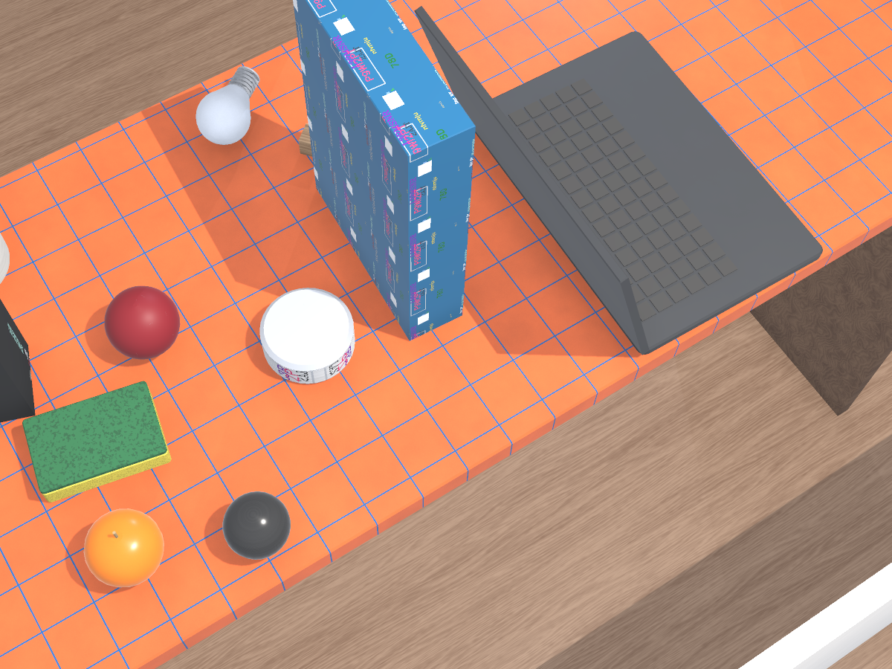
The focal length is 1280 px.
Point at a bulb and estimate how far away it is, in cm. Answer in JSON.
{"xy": [228, 108], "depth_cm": 124.1}
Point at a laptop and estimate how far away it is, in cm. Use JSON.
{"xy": [635, 186], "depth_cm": 125.5}
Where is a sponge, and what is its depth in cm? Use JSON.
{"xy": [96, 441], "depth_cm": 110.4}
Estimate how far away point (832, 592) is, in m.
1.827
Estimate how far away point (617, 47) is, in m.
1.335
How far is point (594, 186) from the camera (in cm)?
125.4
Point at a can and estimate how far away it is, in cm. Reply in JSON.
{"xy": [307, 335], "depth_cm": 114.8}
